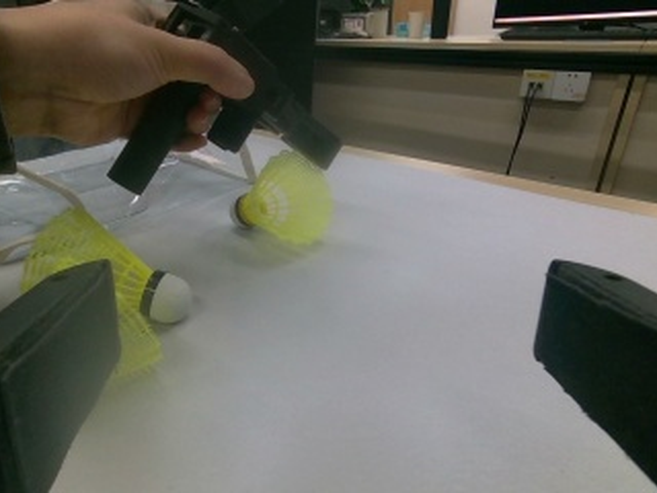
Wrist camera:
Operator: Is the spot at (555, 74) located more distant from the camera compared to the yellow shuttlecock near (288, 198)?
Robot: yes
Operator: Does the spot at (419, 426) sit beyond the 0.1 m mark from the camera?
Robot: yes
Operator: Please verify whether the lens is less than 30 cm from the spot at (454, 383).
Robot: yes
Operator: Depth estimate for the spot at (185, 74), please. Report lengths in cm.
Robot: 22.8 cm, roughly.
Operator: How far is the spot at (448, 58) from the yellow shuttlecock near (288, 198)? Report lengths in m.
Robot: Just about 1.379 m.
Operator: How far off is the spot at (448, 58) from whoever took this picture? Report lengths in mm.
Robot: 1494 mm from the camera.
